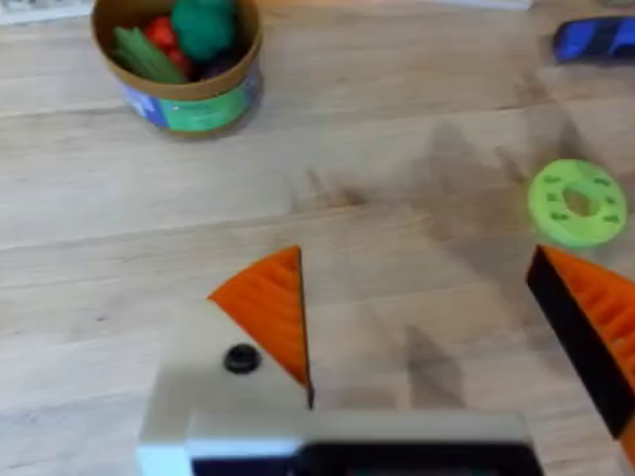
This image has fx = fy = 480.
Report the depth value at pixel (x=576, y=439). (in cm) 40.3cm
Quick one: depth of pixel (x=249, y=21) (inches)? 16.8in
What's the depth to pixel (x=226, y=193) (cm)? 45.3cm
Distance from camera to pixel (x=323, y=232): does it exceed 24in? no
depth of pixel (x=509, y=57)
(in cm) 54.3cm
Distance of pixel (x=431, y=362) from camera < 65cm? yes
